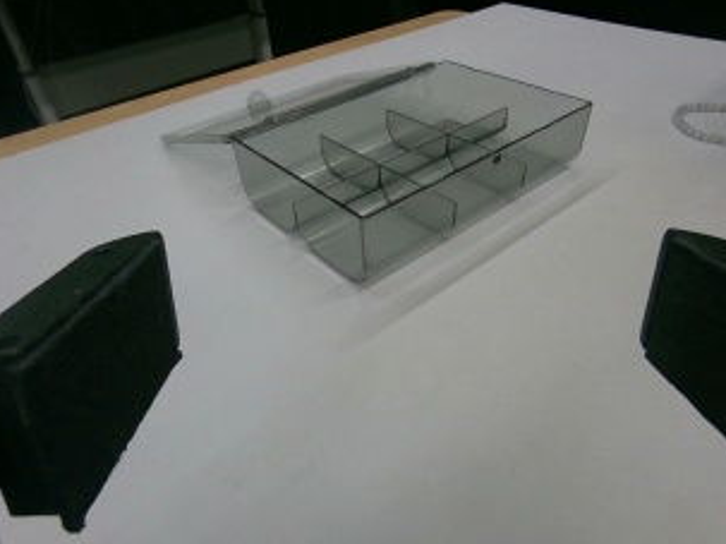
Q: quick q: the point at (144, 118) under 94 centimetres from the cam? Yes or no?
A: yes
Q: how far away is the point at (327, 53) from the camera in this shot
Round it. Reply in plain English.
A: The distance between the lens and the point at (327, 53) is 61 centimetres.
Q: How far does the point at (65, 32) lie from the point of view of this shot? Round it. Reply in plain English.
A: The point at (65, 32) appears at a camera distance of 143 centimetres.
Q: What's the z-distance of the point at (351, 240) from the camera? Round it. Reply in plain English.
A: The camera is separated from the point at (351, 240) by 25 centimetres.
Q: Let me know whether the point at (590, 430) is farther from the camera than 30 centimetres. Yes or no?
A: no
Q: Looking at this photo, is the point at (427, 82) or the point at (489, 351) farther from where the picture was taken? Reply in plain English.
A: Between the point at (427, 82) and the point at (489, 351), the more distant from the lens is the point at (427, 82).
